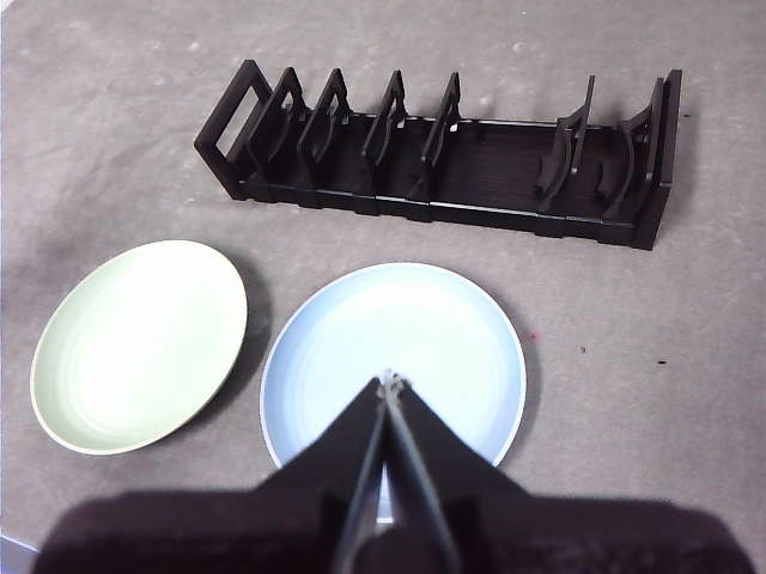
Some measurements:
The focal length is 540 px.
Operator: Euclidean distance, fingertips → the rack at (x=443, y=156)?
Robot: 43.2 cm
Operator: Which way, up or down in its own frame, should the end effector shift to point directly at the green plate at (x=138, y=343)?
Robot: down
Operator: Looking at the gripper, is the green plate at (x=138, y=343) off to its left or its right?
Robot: left
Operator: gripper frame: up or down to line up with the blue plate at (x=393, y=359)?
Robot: down
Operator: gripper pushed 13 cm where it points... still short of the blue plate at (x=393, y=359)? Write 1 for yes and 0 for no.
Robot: 1
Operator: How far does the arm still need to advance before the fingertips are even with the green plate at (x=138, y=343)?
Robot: 33.8 cm
